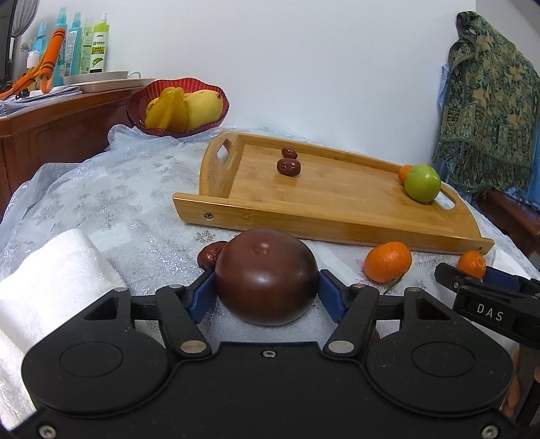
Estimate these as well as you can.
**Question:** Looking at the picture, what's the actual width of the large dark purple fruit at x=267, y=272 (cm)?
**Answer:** Roughly 5.6 centimeters.

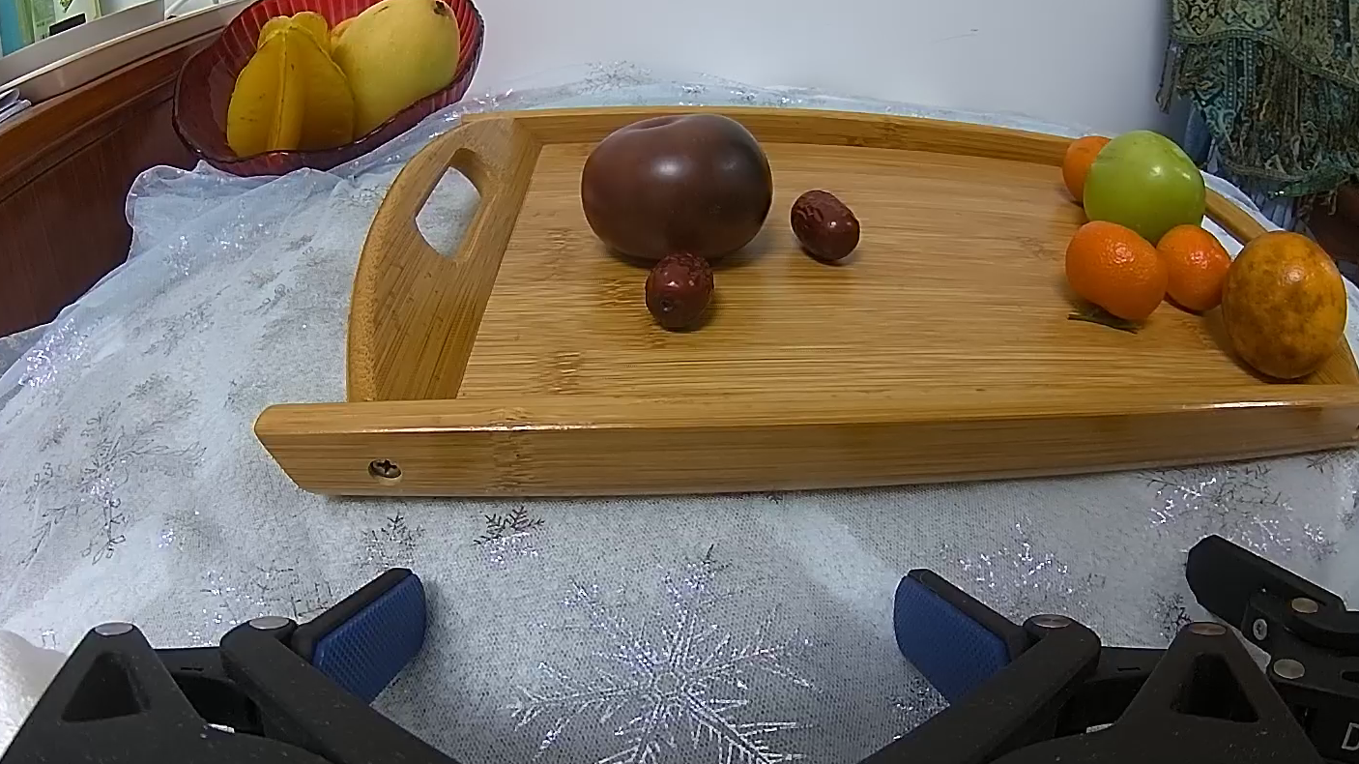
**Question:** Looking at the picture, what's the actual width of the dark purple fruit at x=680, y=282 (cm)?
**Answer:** Roughly 2.0 centimeters.

